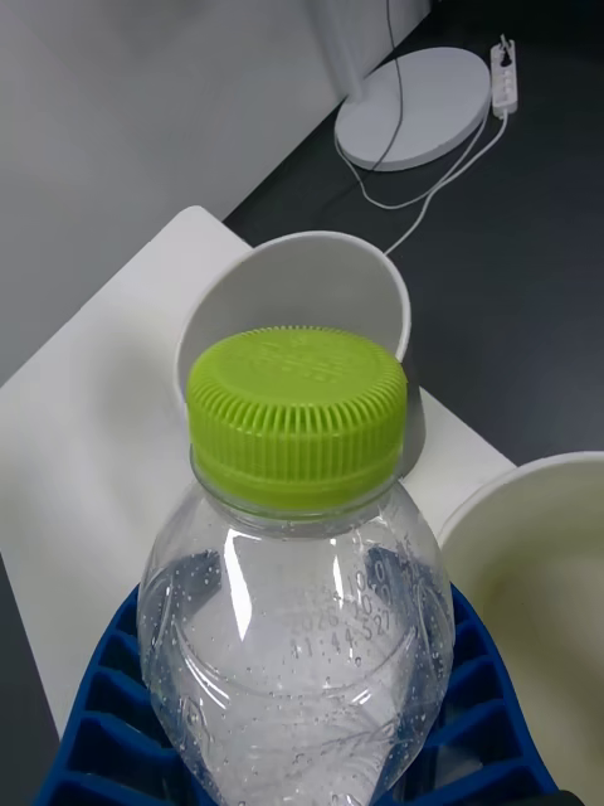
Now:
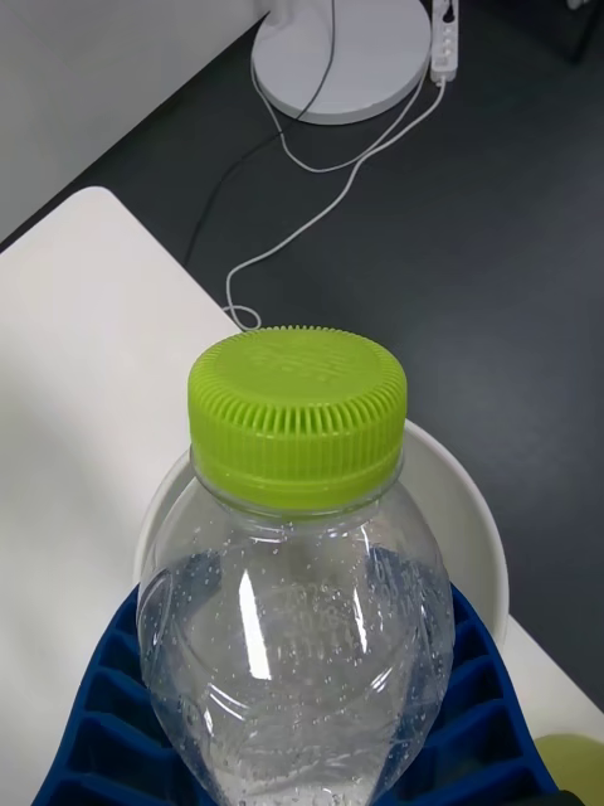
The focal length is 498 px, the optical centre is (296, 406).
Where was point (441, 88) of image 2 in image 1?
[503, 121]
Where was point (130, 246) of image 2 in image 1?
[213, 238]
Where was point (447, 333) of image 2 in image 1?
[523, 328]
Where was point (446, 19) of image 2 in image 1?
[503, 64]
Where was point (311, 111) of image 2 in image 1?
[385, 161]
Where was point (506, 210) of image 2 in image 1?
[576, 212]
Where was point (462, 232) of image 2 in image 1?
[532, 237]
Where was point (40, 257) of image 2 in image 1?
[153, 257]
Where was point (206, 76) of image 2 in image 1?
[298, 152]
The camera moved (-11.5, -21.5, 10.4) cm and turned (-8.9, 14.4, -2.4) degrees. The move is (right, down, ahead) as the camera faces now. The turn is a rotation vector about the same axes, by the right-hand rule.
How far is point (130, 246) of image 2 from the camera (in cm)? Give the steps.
In image 1: (213, 238)
Lens distortion: small
With the camera's turn undone = (213, 238) rotated by (8.9, -14.4, 2.4) degrees = (74, 121)
Disparity in y = 121 - 246 = -125 px
Pixels from centre = 121 - 406 = -285 px
Depth = (focal length · move down - pixels from centre · move ahead) / disparity = (498 · (-21.5) - (-285) · 10.4) / (-125) = (-10707 - (-2964)) / (-125) = -7743 / (-125) = 61.9 cm
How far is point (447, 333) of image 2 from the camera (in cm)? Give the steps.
In image 1: (523, 328)
Lens distortion: small
With the camera's turn undone = (523, 328) rotated by (8.9, -14.4, 2.4) degrees = (394, 262)
Disparity in y = 262 - 333 = -71 px
Pixels from centre = 262 - 406 = -144 px
Depth = (focal length · move down - pixels from centre · move ahead) / disparity = (498 · (-21.5) - (-144) · 10.4) / (-71) = (-10707 - (-1497.6)) / (-71) = -9209.4 / (-71) = 129.7 cm
